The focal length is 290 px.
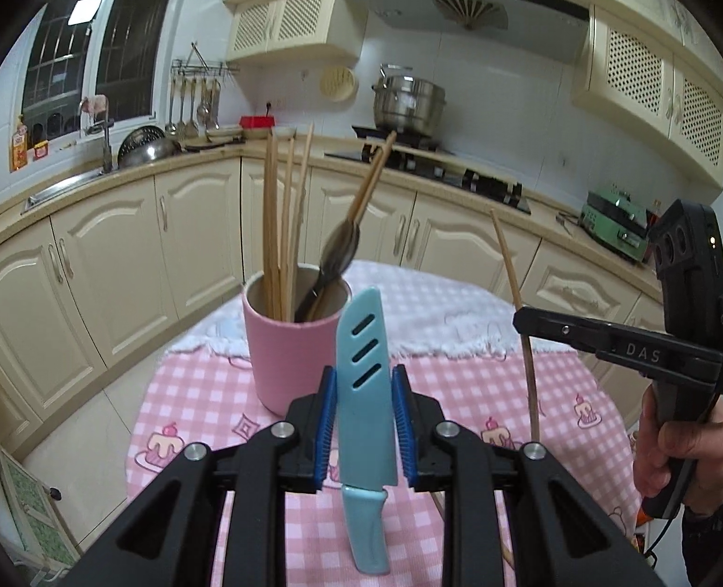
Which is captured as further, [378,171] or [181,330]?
[181,330]

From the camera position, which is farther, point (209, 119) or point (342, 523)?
point (209, 119)

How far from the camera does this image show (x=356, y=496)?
0.094 meters

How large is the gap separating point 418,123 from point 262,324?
1065 mm

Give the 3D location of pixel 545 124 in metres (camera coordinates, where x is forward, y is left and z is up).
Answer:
(0.940, -0.824, 0.768)

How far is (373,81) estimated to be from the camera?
48.00 inches

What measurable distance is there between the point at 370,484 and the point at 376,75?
5.367 ft

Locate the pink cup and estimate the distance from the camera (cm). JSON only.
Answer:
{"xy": [290, 354], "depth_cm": 18.7}

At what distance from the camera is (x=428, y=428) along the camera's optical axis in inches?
3.20

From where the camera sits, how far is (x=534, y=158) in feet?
3.436

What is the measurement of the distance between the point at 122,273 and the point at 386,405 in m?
1.133

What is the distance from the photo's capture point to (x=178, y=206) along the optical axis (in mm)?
935

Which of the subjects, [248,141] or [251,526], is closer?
[251,526]

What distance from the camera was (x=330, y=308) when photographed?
223 mm

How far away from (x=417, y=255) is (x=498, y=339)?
2.012 feet

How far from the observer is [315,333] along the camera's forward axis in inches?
7.14

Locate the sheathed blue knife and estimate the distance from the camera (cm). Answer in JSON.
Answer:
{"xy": [366, 397], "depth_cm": 11.2}

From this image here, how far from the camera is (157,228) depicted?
0.880 m

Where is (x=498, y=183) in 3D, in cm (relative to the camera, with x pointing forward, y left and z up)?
(96.4, -52.3, 42.3)

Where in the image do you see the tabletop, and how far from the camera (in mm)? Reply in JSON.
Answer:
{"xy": [200, 401], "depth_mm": 224}
